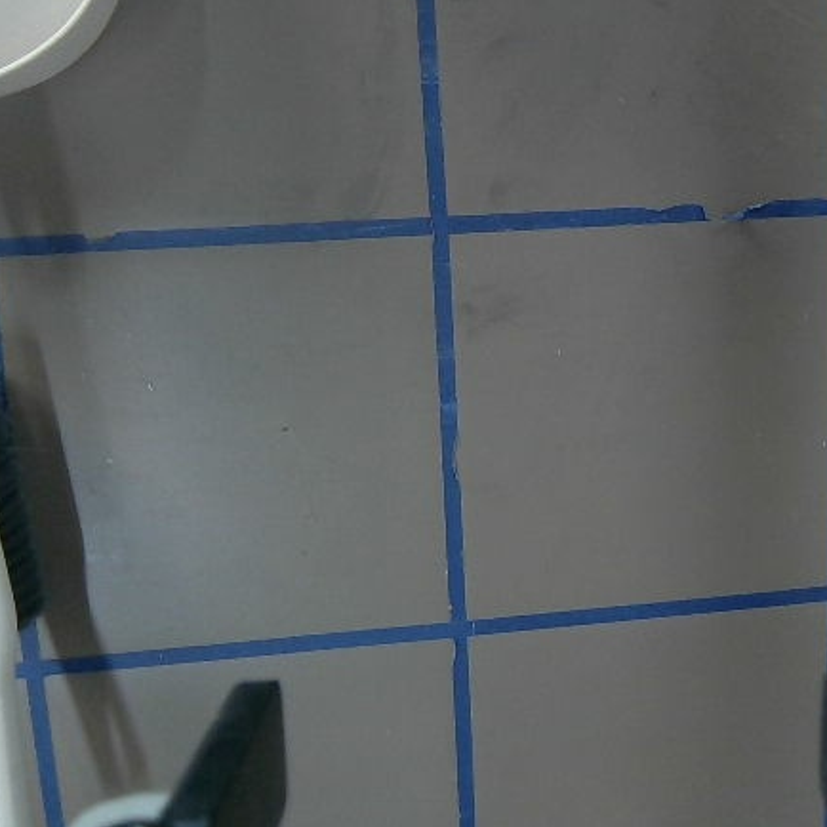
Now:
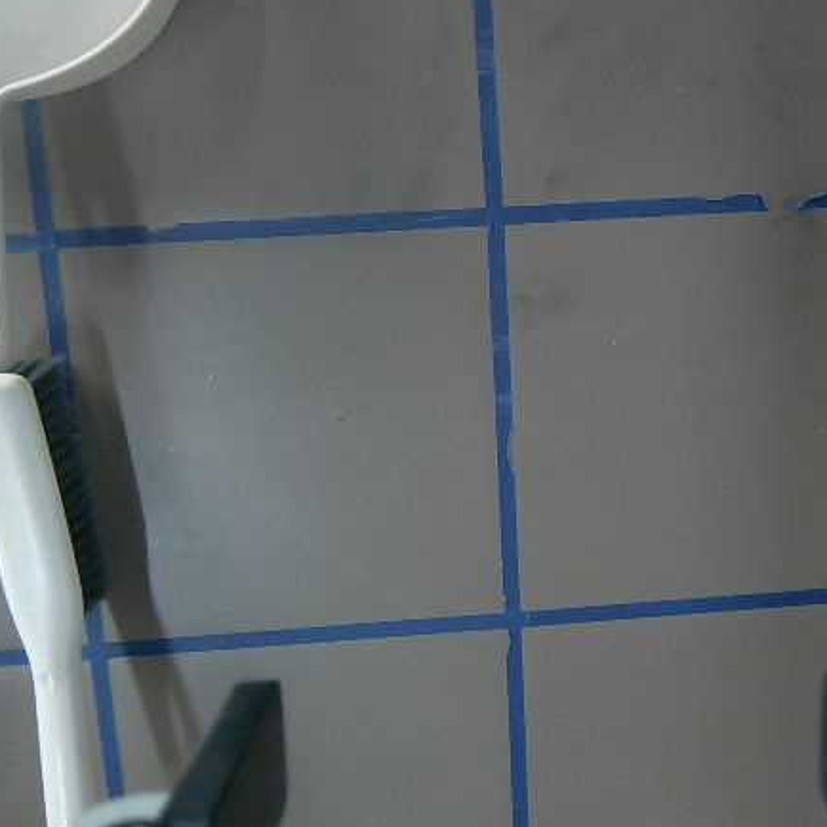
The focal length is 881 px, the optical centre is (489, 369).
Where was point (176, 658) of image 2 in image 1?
[115, 674]
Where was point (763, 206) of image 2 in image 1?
[703, 217]
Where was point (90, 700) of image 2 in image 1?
[26, 719]
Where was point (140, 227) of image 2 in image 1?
[77, 236]
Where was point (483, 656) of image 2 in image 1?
[428, 666]
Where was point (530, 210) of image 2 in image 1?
[475, 220]
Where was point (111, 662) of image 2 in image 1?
[47, 680]
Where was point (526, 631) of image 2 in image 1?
[472, 640]
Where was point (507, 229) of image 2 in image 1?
[452, 238]
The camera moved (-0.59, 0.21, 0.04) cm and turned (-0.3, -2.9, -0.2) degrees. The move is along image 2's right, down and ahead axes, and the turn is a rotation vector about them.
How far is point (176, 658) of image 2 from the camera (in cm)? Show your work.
Same point in image 1: (115, 674)
Lens distortion: small
Without the rotation = (115, 674) rotated by (0.3, 2.9, 0.2) degrees = (166, 662)
Disparity in x = 166 − 176 = -10 px
Pixels from centre = 166 − 489 = -323 px
Depth = (focal length × move right − pixels from centre × move ahead) ÷ disparity = (881 × (-0.59) − (-323) × 0.04) ÷ (-10) = (-519.79 − (-12.92)) ÷ (-10) = -506.87 ÷ (-10) = 50.7 cm
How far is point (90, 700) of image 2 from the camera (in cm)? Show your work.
Same point in image 1: (26, 719)
Lens distortion: small
Without the rotation = (26, 719) rotated by (0.3, 2.9, 0.2) degrees = (81, 704)
Disparity in x = 81 − 90 = -9 px, too small to triangulate
Depth ≈ 51.6 cm
